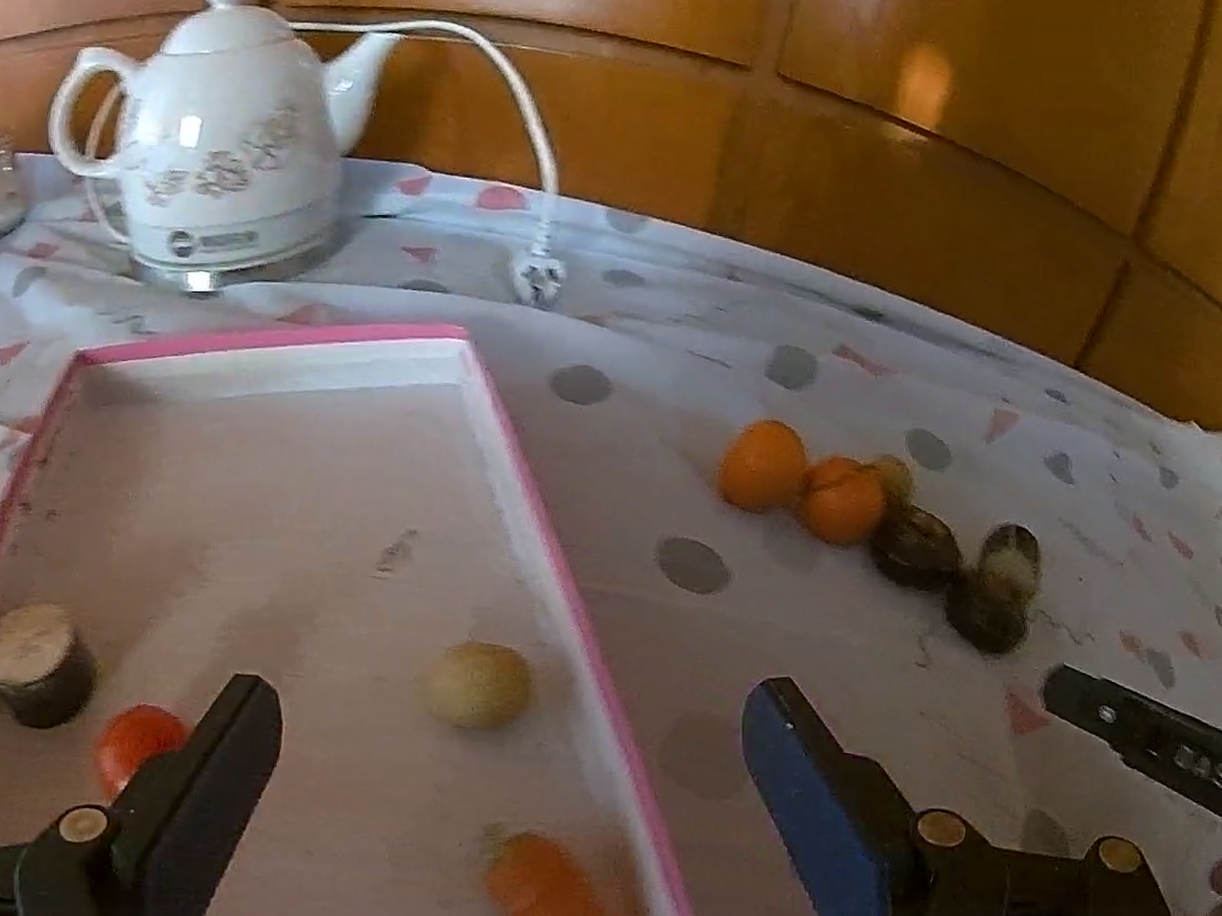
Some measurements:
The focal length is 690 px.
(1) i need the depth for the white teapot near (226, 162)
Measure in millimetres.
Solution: 331 millimetres
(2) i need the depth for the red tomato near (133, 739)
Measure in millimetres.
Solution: 142 millimetres
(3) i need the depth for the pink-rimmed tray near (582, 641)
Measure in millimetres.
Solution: 186 millimetres
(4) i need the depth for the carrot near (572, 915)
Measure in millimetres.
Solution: 138 millimetres
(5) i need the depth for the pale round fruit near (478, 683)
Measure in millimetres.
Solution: 180 millimetres
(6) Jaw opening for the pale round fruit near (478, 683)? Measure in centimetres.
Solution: 3.0 centimetres
